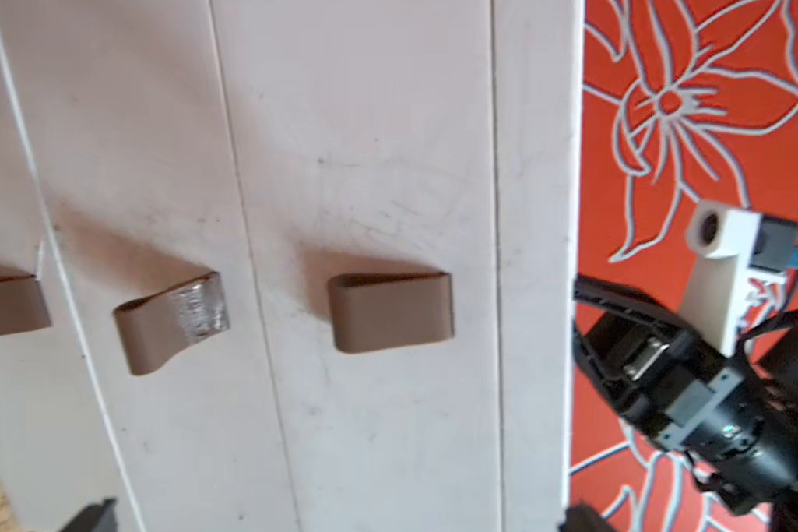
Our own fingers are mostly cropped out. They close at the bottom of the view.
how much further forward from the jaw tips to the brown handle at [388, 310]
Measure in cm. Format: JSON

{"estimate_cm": 6.6}

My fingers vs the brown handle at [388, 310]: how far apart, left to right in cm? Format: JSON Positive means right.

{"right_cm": 1.7}

